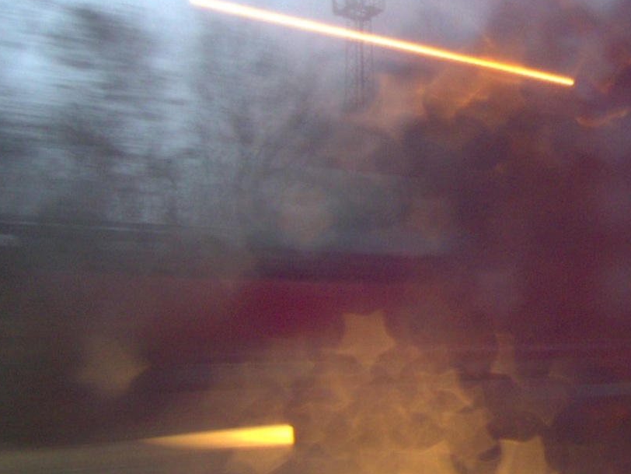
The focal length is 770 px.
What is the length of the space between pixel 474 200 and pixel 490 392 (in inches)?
104

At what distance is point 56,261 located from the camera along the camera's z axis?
10.8 m

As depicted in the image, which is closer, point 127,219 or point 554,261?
point 554,261

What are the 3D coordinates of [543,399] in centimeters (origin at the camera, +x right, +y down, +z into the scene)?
(107, 73, 344)

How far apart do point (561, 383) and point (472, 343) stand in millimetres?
456

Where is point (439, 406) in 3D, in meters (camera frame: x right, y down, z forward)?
(0.62, 0.81, 3.70)

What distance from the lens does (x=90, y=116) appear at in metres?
11.9

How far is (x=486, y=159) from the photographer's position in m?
5.39

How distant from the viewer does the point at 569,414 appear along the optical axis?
3.48 metres

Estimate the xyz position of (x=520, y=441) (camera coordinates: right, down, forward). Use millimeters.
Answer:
(937, 895, 3357)

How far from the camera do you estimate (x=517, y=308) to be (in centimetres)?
340

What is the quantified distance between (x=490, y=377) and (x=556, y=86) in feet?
4.52

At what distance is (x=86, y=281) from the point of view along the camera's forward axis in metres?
11.7

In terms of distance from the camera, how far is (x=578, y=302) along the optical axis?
11.5ft

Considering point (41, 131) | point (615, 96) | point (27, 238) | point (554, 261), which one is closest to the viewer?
point (554, 261)

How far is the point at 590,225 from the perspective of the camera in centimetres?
395

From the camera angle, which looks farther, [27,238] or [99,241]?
[99,241]

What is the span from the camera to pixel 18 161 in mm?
11824

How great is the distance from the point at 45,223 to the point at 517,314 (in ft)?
30.8

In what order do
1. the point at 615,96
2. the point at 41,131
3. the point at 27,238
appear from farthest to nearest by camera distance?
the point at 41,131 > the point at 27,238 > the point at 615,96

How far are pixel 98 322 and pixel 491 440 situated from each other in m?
9.63

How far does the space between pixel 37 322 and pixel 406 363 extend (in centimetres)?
801

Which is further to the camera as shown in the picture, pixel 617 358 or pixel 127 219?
pixel 127 219
